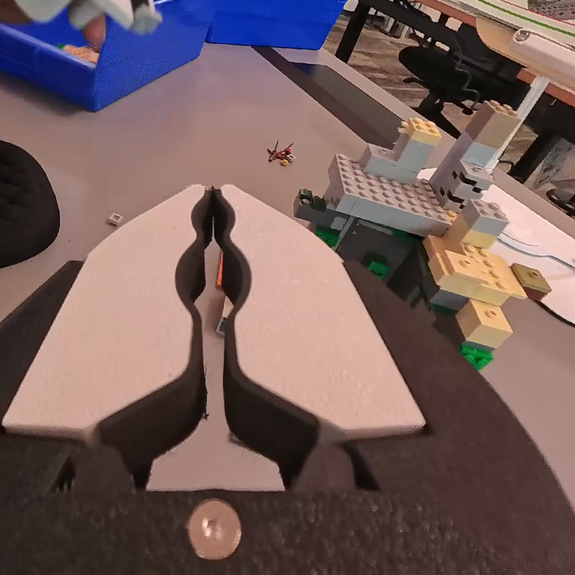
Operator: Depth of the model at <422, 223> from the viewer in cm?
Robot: 26.5 cm
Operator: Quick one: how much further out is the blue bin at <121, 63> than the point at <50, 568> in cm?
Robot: 33.3 cm
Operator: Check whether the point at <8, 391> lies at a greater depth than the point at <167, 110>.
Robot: nope
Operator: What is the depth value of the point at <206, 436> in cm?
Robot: 23.0 cm
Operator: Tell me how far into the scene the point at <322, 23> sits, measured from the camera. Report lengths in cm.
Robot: 75.6 cm
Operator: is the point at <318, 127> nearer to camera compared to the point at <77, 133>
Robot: nope
